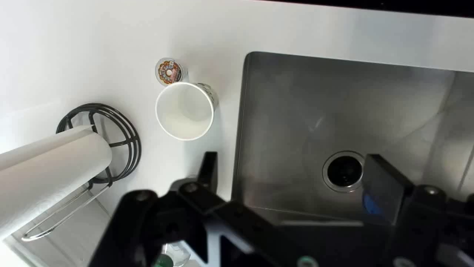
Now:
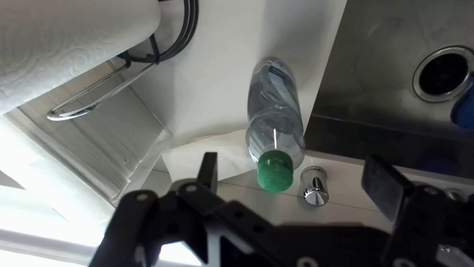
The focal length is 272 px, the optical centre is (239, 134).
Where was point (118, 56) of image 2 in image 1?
[86, 179]
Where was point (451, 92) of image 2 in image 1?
[353, 185]
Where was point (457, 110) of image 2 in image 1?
[362, 196]
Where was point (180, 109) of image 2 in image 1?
hidden
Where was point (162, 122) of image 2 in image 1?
hidden
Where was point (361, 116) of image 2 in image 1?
[291, 205]
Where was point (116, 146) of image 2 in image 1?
[75, 249]
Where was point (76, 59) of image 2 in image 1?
[42, 206]
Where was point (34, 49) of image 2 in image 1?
[15, 211]
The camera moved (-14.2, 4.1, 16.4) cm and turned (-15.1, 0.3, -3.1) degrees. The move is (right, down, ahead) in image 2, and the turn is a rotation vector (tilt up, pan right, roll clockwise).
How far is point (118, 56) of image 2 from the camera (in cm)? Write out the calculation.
Same point in image 1: (86, 179)
Lens distortion: small
With the camera's turn undone = (86, 179) rotated by (15.1, -0.3, 3.1) degrees = (85, 99)
Shift in y = 99 - 56 = 43 px
Pixels from centre = 99 - 134 = -35 px
Depth = (focal length * move down - pixels from centre * move ahead) / shift = (272 * 4.1 - (-35) * 16.4) / 43 = (1115.2 - (-574)) / 43 = 1689.2 / 43 = 39.3 cm
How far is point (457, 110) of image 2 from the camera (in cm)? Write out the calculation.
Same point in image 1: (362, 196)
Lens distortion: small
With the camera's turn undone = (362, 196) rotated by (15.1, -0.3, 3.1) degrees = (355, 130)
Shift in x = 355 - 457 = -102 px
Pixels from centre = 355 - 239 = 116 px
Depth = (focal length * move right - pixels from centre * move ahead) / shift = (272 * (-14.2) - 116 * 16.4) / (-102) = (-3862.4 - 1902.4) / (-102) = -5764.8 / (-102) = 56.5 cm
